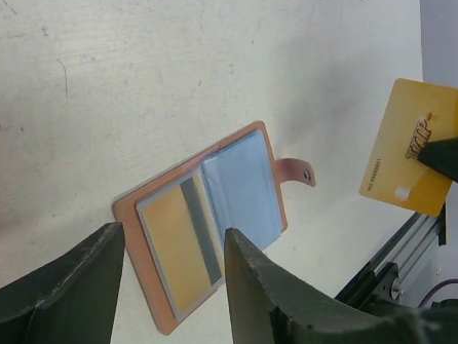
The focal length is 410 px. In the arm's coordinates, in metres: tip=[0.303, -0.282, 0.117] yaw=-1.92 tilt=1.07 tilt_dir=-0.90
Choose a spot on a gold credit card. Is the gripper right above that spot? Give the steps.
Gold credit card: pixel (424, 113)
Spot straight below the gripper: (52, 213)
Error right in the image ≈ 0.195 m
Error up in the image ≈ 0.063 m
Image right, in the arm's axes = (cos(yaw), sin(yaw)) = (cos(-1.92), sin(-1.92)) = (-0.342, -0.940)
Image up, in the arm's axes = (-sin(yaw), cos(yaw)) = (0.940, -0.342)
Move = error right × image right + error up × image up = 0.195 × (-0.342, -0.940) + 0.063 × (0.940, -0.342) = (-0.007, -0.205) m
New position = tip + move = (0.303, -0.282) + (-0.007, -0.205) = (0.296, -0.487) m
Distance to move = √((-0.007)² + (-0.205)²) = 0.205 m
Lined up (within 0.02 m)? 0.205 ≥ 0.02, so no
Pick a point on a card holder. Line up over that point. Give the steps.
Card holder: pixel (178, 216)
Spot straight below the gripper: (52, 213)
Error right in the image ≈ 0.087 m
Error up in the image ≈ -0.007 m
Image right, in the arm's axes = (cos(yaw), sin(yaw)) = (cos(-1.92), sin(-1.92)) = (-0.342, -0.940)
Image up, in the arm's axes = (-sin(yaw), cos(yaw)) = (0.940, -0.342)
Move = error right × image right + error up × image up = 0.087 × (-0.342, -0.940) + (-0.007) × (0.940, -0.342) = (-0.036, -0.079) m
New position = tip + move = (0.303, -0.282) + (-0.036, -0.079) = (0.267, -0.361) m
Distance to move = √((-0.036)² + (-0.079)²) = 0.087 m
Already lined up (within 0.02 m)? 0.087 ≥ 0.02, so no
